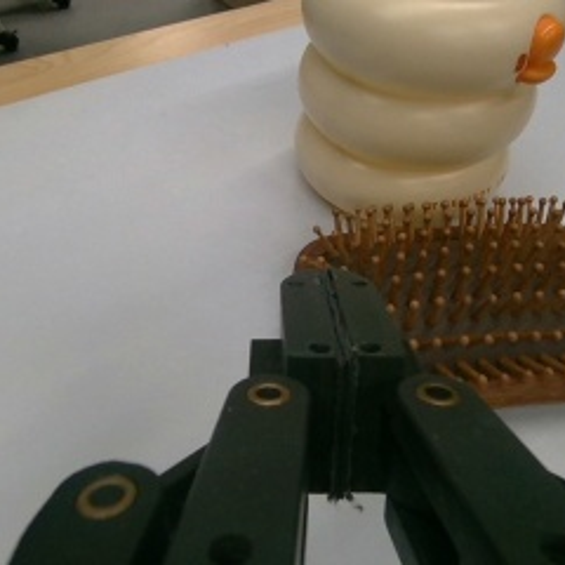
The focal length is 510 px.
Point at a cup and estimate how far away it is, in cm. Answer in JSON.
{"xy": [420, 107], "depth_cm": 19.3}
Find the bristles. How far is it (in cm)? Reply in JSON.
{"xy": [490, 293], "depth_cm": 18.4}
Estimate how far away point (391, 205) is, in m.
0.22
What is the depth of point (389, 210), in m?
0.20
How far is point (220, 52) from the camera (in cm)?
35.3
